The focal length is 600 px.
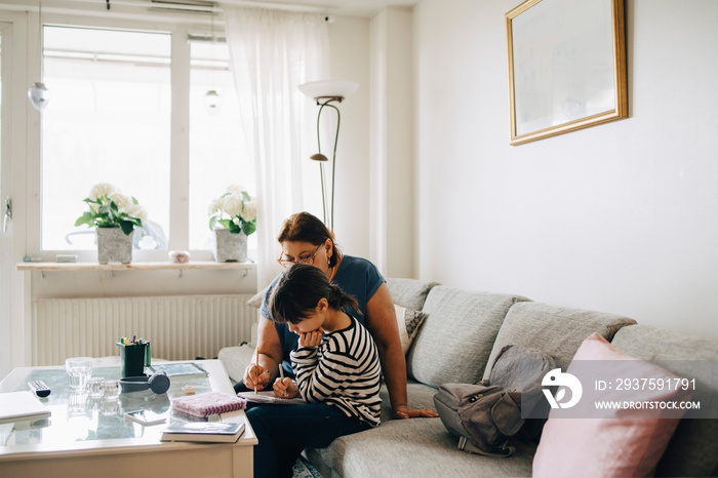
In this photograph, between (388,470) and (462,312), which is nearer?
(388,470)

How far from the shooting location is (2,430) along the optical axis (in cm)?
162

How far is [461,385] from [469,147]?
5.17ft

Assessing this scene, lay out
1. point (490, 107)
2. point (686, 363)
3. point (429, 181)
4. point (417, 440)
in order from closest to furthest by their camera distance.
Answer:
1. point (686, 363)
2. point (417, 440)
3. point (490, 107)
4. point (429, 181)

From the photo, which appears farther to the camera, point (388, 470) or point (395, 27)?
point (395, 27)

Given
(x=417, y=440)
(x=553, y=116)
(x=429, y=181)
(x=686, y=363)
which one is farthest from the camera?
(x=429, y=181)

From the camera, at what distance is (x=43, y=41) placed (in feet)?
12.0

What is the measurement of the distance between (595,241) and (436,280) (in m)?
1.39

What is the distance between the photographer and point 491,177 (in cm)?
288

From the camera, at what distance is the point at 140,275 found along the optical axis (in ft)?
12.1

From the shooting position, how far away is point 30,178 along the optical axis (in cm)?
360

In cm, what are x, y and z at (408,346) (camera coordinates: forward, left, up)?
(276, -23, -49)

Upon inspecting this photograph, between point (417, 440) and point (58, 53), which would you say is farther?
point (58, 53)

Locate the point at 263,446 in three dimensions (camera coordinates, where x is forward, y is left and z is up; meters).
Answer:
(1.78, 0.28, -0.61)

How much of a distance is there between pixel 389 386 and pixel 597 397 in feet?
2.89

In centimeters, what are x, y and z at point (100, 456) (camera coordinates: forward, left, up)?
(151, 65, -55)

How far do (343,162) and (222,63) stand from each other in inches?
39.9

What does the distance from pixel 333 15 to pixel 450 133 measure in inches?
50.0

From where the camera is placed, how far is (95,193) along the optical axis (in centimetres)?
343

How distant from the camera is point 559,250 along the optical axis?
2.37m

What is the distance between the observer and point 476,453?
66.9 inches

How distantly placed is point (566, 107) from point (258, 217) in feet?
6.55

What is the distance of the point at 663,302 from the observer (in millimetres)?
1886
